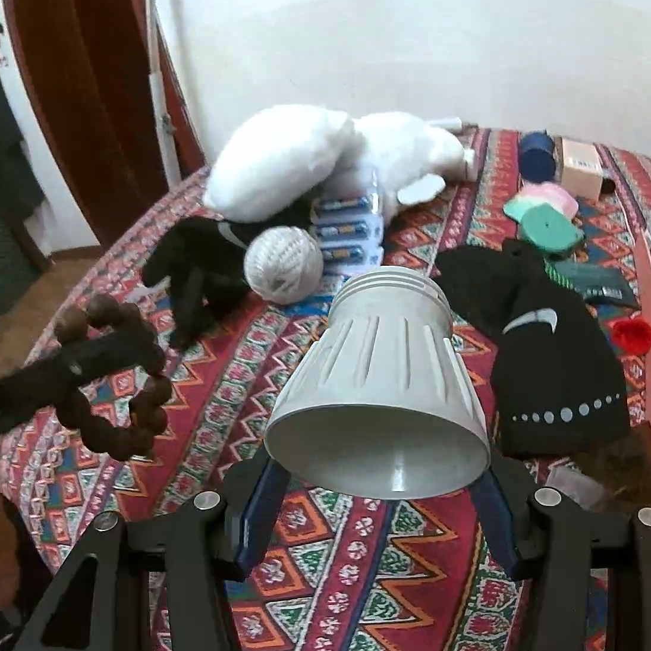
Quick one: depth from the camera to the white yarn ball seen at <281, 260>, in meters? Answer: 0.286 m from the camera.
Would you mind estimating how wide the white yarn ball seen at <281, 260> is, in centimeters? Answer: That'd be about 5.9 cm.
